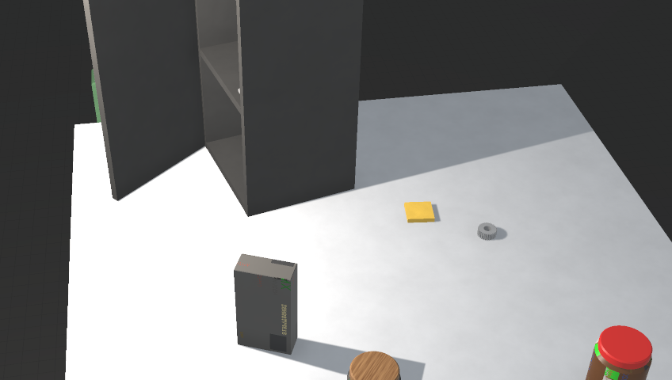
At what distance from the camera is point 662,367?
1520 mm

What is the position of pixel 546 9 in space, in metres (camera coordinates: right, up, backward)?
(0.936, 0.802, -4.325)

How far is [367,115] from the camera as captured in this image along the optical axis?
81.08 inches

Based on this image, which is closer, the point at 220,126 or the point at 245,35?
the point at 245,35

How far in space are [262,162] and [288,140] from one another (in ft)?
0.197

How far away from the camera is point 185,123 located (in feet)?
6.150

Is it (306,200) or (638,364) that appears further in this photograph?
(306,200)

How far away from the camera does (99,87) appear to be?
1.659 metres

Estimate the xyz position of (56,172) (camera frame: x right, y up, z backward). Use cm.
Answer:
(-94.8, 6.0, -329.9)

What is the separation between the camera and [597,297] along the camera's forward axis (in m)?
1.641

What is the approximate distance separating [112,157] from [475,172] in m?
0.697

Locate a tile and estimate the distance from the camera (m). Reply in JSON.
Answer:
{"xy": [419, 211], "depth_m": 1.796}

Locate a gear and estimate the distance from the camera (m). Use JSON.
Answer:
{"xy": [486, 231], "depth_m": 1.748}

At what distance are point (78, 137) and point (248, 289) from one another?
696 mm

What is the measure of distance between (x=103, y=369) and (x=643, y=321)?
870mm

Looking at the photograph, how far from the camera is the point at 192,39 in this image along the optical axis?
1.796 meters

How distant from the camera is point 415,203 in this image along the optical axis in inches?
71.42

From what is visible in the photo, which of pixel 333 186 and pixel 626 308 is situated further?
pixel 333 186

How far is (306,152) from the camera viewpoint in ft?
5.759
